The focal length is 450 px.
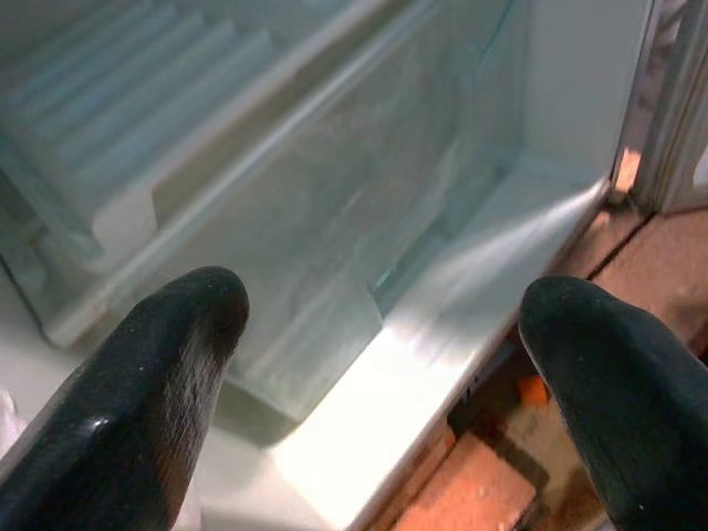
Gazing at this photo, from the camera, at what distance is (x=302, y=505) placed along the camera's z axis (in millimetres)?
320

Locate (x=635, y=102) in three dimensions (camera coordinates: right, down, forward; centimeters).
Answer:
(22.4, -13.1, 36.1)

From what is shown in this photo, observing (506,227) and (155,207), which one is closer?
(155,207)

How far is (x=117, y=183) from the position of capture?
0.20 metres

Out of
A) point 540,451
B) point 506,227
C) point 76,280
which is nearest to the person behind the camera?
point 76,280

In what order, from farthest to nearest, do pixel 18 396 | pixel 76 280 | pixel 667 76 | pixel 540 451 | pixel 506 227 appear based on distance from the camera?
1. pixel 540 451
2. pixel 506 227
3. pixel 667 76
4. pixel 76 280
5. pixel 18 396

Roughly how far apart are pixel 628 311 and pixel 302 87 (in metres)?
0.20

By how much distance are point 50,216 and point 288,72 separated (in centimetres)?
12.7

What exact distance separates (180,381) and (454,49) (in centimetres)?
30.3

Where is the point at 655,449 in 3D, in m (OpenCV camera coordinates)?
(0.041, 0.026, 0.062)

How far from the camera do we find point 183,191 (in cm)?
20.8

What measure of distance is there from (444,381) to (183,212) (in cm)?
25.0

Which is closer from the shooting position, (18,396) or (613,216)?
(18,396)

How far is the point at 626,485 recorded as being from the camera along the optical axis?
6.8 cm

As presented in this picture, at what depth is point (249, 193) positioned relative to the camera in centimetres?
23.6

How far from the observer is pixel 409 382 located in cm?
37.5

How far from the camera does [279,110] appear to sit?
0.736 ft

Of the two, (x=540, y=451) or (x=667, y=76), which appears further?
(x=540, y=451)

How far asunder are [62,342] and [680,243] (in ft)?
1.66

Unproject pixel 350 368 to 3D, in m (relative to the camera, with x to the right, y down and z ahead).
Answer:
(-0.006, 0.090, 0.394)

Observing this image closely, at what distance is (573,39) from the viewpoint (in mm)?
347

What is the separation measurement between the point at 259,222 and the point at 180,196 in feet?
0.17

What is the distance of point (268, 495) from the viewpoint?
0.28m
